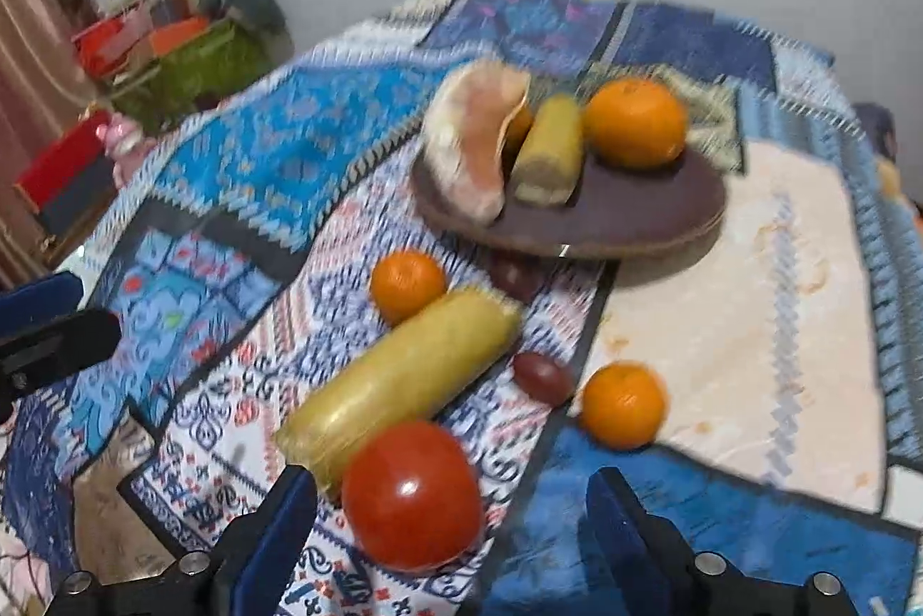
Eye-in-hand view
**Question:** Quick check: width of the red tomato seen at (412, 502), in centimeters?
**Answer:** 4.0 centimeters.

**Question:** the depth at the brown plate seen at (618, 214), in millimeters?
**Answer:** 215 millimeters.

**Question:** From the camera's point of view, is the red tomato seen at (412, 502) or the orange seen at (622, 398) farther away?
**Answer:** The orange.

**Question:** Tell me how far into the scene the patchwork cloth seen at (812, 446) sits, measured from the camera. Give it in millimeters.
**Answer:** 140 millimeters.

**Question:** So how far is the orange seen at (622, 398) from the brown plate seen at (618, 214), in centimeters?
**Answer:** 12.0 centimeters.

